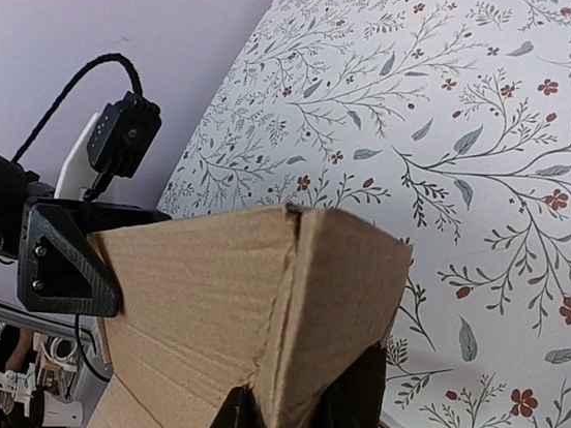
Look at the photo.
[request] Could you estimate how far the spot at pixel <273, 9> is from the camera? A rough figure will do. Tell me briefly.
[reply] Roughly 621 millimetres from the viewpoint.
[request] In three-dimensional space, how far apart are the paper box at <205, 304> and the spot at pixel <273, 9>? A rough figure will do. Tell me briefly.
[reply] ~682 millimetres
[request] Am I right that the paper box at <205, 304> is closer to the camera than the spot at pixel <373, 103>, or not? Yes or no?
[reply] Yes.
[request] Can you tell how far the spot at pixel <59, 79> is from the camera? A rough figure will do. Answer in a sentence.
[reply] It's roughly 506 millimetres from the lens.
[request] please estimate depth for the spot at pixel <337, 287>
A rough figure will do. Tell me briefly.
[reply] Looks like 70 millimetres.
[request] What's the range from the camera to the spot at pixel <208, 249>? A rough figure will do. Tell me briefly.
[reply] 87 millimetres or so.
